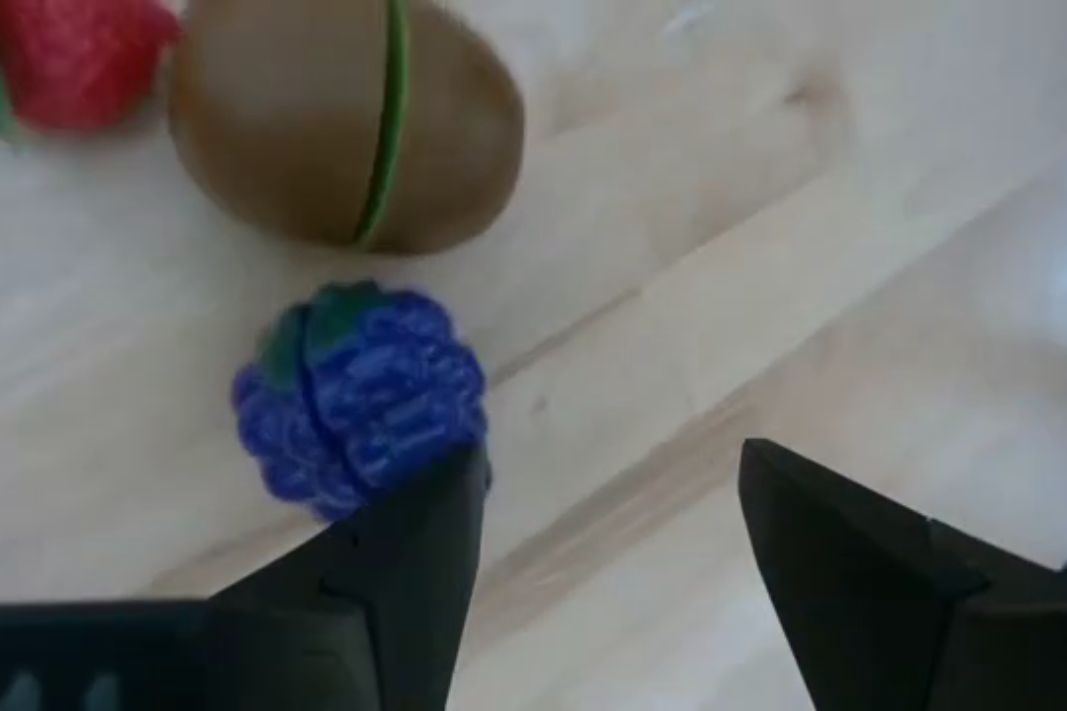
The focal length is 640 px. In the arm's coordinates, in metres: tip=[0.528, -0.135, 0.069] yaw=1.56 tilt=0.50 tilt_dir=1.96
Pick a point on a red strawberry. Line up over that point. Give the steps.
Red strawberry: pixel (78, 48)
Going straight down, the gripper lands at: (487, 397)
Gap right in the image: about -0.077 m
Gap up in the image: about 0.071 m
Image right, in the arm's axes = (cos(yaw), sin(yaw)) = (cos(1.56), sin(1.56)) = (0.011, 1.000)
Image up, in the arm's axes = (-sin(yaw), cos(yaw)) = (-1.000, 0.011)
Move = gap right * image right + gap up * image up = -0.077 * (0.011, 1.000) + 0.071 * (-1.000, 0.011) = (-0.072, -0.076) m
Target = tip + move = (0.528, -0.135) + (-0.072, -0.076) = (0.456, -0.211) m
Distance to move = sqrt((-0.072)^2 + (-0.076)^2) = 0.105 m
Already lined up (within 0.02 m)? 0.105 >= 0.02, so no
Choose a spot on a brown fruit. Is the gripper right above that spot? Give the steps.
Brown fruit: pixel (281, 66)
Going straight down, the gripper lands at: (487, 397)
Gap right in the image: about -0.048 m
Gap up in the image: about 0.067 m
Image right, in the arm's axes = (cos(yaw), sin(yaw)) = (cos(1.56), sin(1.56)) = (0.011, 1.000)
Image up, in the arm's axes = (-sin(yaw), cos(yaw)) = (-1.000, 0.011)
Move = gap right * image right + gap up * image up = -0.048 * (0.011, 1.000) + 0.067 * (-1.000, 0.011) = (-0.068, -0.047) m
Target = tip + move = (0.528, -0.135) + (-0.068, -0.047) = (0.460, -0.182) m
Distance to move = sqrt((-0.068)^2 + (-0.047)^2) = 0.083 m
Lined up (within 0.02 m)? 0.083 >= 0.02, so no
